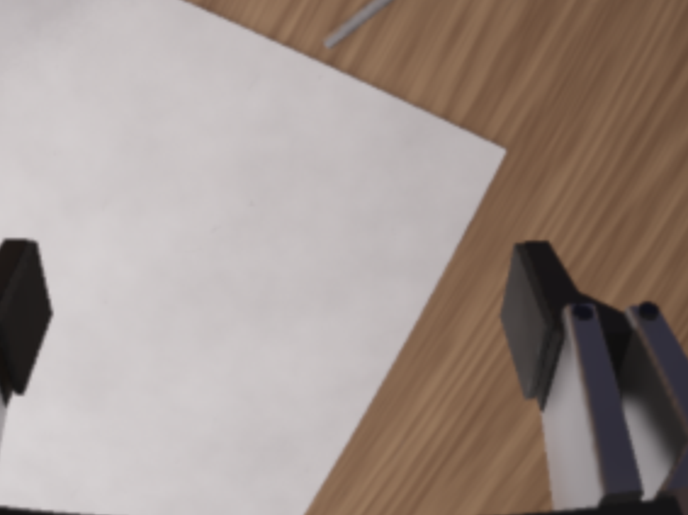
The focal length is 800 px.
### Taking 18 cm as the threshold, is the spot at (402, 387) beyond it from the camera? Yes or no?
yes

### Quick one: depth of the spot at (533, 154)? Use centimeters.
Approximately 39.3 cm.

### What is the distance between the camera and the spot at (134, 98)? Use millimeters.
Its depth is about 371 mm.

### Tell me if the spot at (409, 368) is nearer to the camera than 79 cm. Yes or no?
yes

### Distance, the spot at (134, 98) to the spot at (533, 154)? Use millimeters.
approx 200 mm

